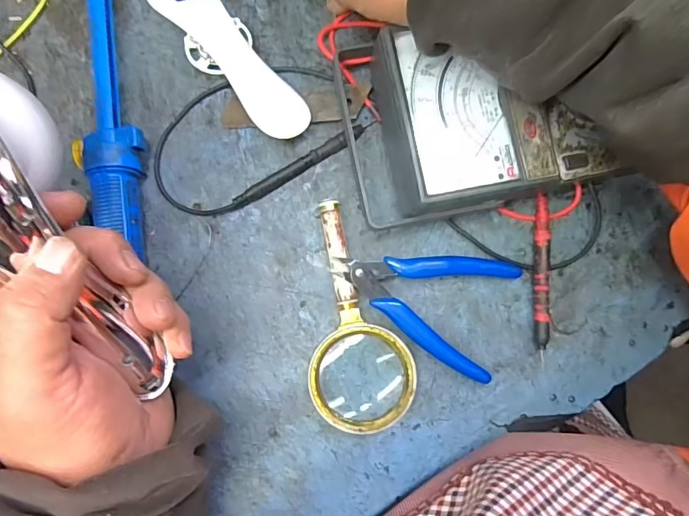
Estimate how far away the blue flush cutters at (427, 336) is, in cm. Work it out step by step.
Opposite edges: (347, 274), (522, 274)
Actual span ~ 11.5 cm
Span in the image = 522 - 347 = 175 px
Focal length ~ 470 px
Depth = focal length * actual span / span in the image = 470 * 11.5 / 175 = 30.9 cm
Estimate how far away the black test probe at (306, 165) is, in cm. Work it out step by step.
Opposite edges: (236, 204), (365, 127)
Actual span ~ 10.2 cm
Span in the image = sqrt((365 - 236)**2 + (204 - 127)**2) = 150 px
Depth = focal length * actual span / span in the image = 470 * 10.2 / 150 = 32.0 cm
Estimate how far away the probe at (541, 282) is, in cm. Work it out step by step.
Opposite edges: (541, 192), (541, 353)
Actual span ~ 10.8 cm
Span in the image = 353 - 192 = 161 px
Depth = focal length * actual span / span in the image = 470 * 10.8 / 161 = 31.5 cm
